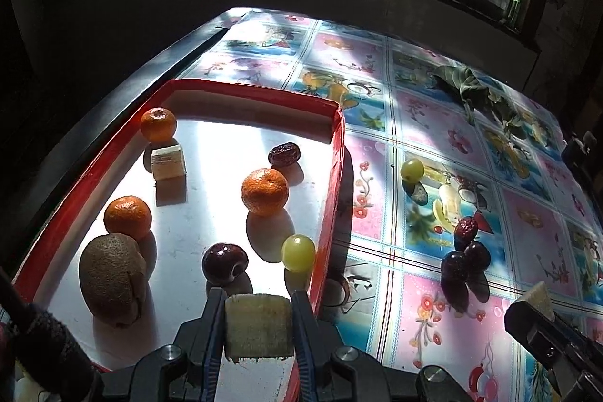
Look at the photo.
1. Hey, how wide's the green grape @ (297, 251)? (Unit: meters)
0.022m.
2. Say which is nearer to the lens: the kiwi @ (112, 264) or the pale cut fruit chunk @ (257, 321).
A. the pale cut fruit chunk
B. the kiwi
A. the pale cut fruit chunk
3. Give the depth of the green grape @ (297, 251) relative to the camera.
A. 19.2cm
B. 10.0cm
A. 19.2cm
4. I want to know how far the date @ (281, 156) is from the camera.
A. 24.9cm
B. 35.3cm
A. 24.9cm
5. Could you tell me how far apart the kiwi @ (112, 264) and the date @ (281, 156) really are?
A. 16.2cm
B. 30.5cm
A. 16.2cm
